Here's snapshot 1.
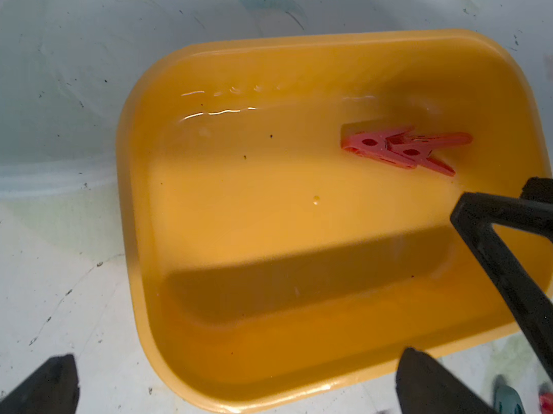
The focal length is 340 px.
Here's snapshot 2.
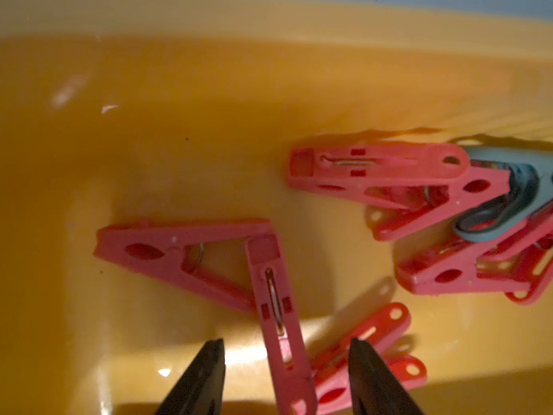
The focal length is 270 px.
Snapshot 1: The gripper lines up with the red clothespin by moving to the right.
